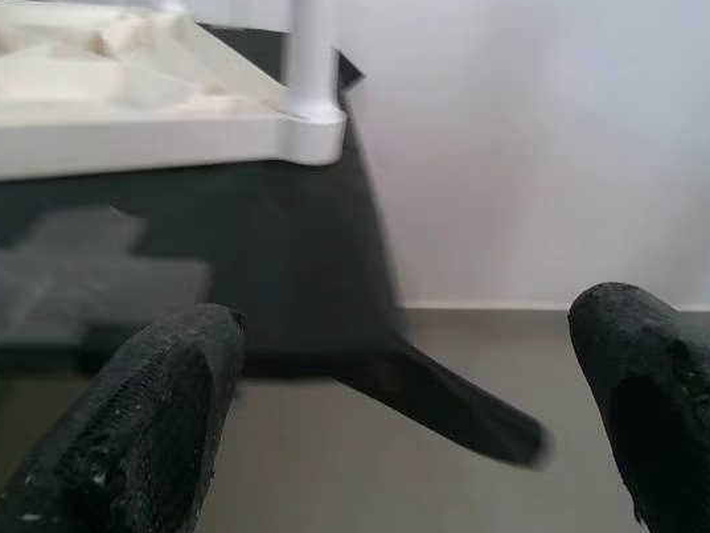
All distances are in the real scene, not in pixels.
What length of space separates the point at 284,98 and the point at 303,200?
0.297 ft

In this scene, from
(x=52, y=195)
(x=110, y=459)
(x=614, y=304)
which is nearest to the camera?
(x=110, y=459)

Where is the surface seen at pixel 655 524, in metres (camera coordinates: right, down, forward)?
(0.042, 0.036, 0.074)

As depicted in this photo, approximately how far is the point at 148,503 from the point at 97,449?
1.0 cm

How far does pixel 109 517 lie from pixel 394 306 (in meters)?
0.224

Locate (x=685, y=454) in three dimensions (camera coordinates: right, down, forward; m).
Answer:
(0.041, 0.023, 0.066)

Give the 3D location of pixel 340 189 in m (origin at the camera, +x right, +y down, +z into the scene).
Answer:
(-0.010, -0.056, 0.390)

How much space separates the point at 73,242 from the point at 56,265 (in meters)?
0.022

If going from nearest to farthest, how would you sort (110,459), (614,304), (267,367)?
(110,459) < (614,304) < (267,367)

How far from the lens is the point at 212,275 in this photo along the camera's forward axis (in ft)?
0.923

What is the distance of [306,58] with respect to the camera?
384mm

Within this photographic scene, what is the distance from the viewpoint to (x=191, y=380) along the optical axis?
0.078 metres

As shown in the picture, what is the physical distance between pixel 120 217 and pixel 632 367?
1.003 feet

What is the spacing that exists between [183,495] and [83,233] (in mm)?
264

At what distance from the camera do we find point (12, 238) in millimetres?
291

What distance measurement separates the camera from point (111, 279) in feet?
0.885

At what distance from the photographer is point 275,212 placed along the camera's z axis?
0.349 meters

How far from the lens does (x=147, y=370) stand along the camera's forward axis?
0.072 m

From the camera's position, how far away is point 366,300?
0.279 m

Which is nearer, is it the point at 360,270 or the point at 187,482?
the point at 187,482

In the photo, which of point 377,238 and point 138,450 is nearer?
point 138,450

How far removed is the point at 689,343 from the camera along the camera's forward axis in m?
0.071
